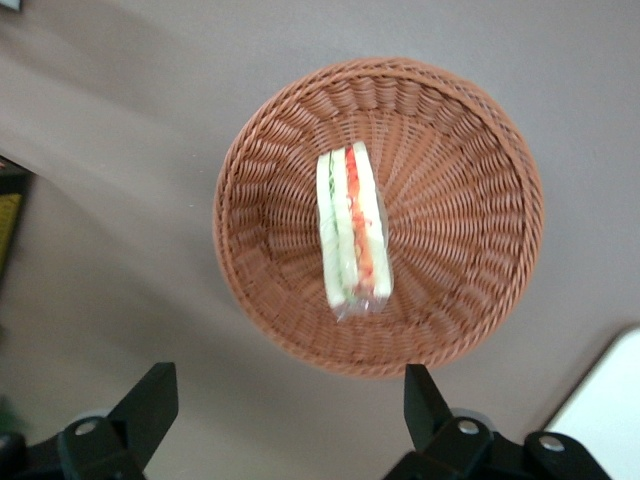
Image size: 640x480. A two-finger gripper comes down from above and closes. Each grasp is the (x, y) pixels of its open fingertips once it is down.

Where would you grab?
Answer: [[302, 263], [413, 248]]

